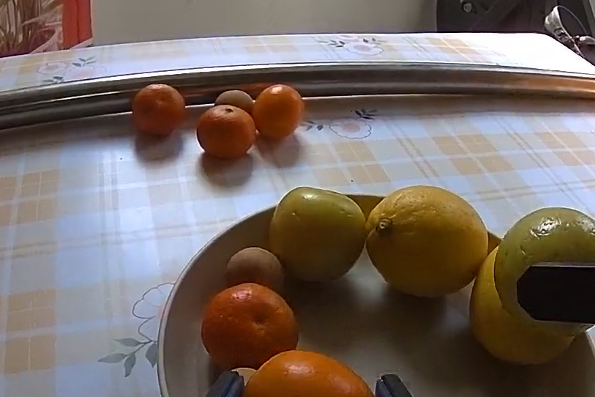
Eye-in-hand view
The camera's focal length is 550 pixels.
**Question:** Which of the small brown kiwi at (x=237, y=99) or the yellow fruit at (x=424, y=234) would a ball rolled straight from the camera at constant speed hit first, if aimed at each in turn?
**Answer:** the yellow fruit

**Question:** If a spotlight sweeping sideways lit the yellow fruit at (x=424, y=234) first and then the small brown kiwi at (x=237, y=99), which way was it moving, right or left?
**Answer:** left

**Question:** If something were placed exactly halfway between the small brown kiwi at (x=237, y=99) and the yellow fruit at (x=424, y=234), would it appear to the right of the small brown kiwi at (x=237, y=99)?
**Answer:** yes

**Question:** A helper must lay a rope straight from the camera to one object. Which requires the longest rope, the yellow fruit at (x=424, y=234) or the small brown kiwi at (x=237, y=99)?
**Answer:** the small brown kiwi

